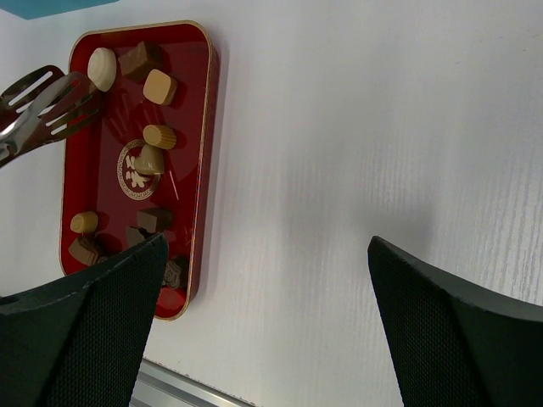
est. distance point (472, 64) to point (205, 81) (inches): 7
point (22, 181) to point (318, 259) dist (inches): 15
lens-to-point (318, 259) distance (inches): 9
point (456, 186) z-depth (inches): 8
Distance (point (130, 158), point (142, 96)) (inches): 2
point (22, 181) range from camera (inches): 15
range to point (205, 81) (inches): 10
distance camera to point (130, 158) (inches): 12
